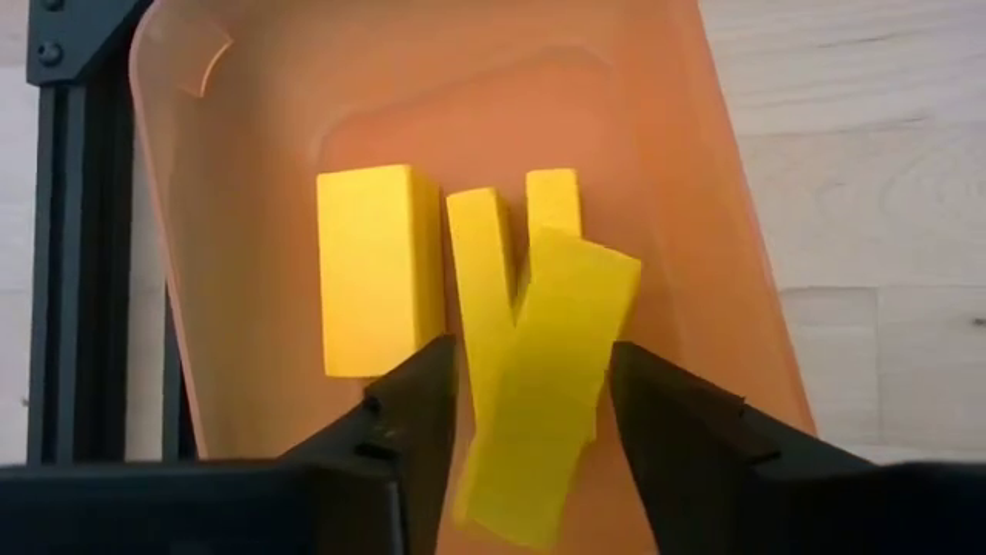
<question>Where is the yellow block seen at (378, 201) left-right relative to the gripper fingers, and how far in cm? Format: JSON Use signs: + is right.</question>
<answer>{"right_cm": -4.4}</answer>
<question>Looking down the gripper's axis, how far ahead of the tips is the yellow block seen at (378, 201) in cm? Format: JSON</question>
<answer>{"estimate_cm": 4.3}</answer>
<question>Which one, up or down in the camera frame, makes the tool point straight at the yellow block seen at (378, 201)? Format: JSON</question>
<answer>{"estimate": "up"}</answer>
